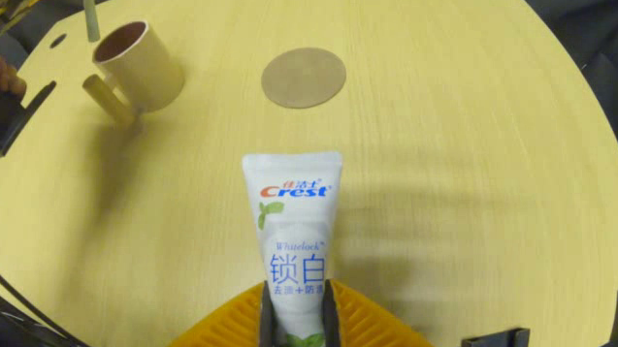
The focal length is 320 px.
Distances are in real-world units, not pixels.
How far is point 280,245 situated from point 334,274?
0.401 ft

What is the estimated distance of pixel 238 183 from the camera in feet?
0.944

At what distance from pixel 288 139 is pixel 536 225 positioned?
9.83 inches

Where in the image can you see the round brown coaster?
[304, 77]

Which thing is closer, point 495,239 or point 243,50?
point 495,239

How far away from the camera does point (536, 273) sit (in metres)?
0.208

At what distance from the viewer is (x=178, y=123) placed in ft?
1.097

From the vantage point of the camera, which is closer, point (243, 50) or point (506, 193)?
point (506, 193)

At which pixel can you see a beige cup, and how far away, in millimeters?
(136,67), 292 millimeters

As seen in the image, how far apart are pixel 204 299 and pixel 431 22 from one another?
0.440m

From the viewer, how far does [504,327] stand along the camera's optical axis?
194 mm

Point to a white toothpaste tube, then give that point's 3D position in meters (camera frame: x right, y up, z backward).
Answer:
(293, 232), at (-0.006, -0.028, -0.136)

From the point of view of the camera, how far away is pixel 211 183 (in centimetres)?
29.2

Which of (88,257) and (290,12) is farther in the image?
(290,12)

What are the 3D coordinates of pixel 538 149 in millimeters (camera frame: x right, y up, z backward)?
(228, 26, -256)

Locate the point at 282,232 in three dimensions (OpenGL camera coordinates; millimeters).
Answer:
(-11, -29, -136)

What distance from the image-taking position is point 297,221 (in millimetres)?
136

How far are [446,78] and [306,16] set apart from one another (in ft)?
0.695

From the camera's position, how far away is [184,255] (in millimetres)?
264

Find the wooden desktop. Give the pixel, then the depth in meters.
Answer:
[458, 158], 0.267 meters

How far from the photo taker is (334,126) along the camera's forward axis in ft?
0.984
